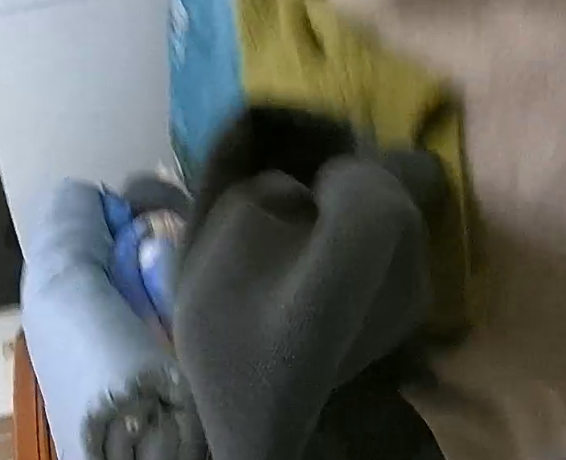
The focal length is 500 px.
the mustard garment located at (x=339, y=59) z-depth - 9.5 inches.
depth at the beige garment located at (x=556, y=140) - 7.8 inches.
less depth (the spot at pixel (x=18, y=149) vs the spot at pixel (x=491, y=174)) - The spot at pixel (x=491, y=174).
depth of the spot at pixel (x=63, y=249) - 34.5 inches.
camera-to-spot at pixel (x=66, y=302) distance - 30.3 inches.
far object the spot at pixel (x=139, y=203) vs the spot at pixel (x=473, y=182) - The spot at pixel (x=139, y=203).
viewer distance to the spot at pixel (x=148, y=310) - 33.5 inches.
